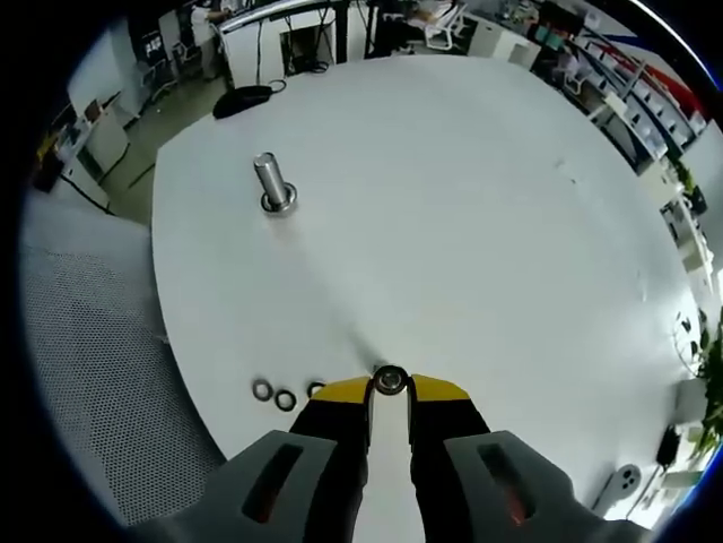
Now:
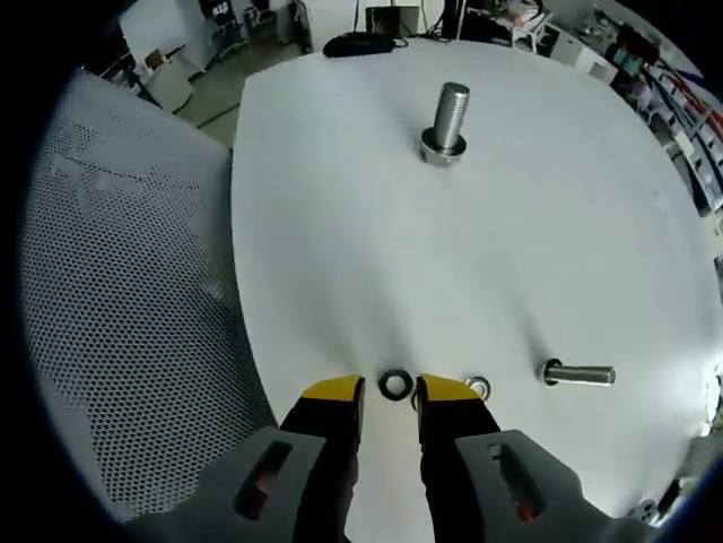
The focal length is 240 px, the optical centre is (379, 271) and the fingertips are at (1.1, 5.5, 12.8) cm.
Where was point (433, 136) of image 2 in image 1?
[269, 196]
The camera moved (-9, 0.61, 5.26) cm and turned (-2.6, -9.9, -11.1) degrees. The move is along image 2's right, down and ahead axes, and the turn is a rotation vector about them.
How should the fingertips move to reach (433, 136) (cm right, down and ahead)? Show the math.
Same point in image 1: (269, 196)
Lens distortion: too large to triangulate
Depth ~ 15.3 cm
Right of the camera ~ 4.0 cm
Down from the camera ~ -10.0 cm
From the fingertips = (right, down, depth) - fingertips = (4.0, -10.0, 15.3) - (1.1, 5.5, 12.8) = (2.9, -15.5, 2.5) cm
Between the fingers? no
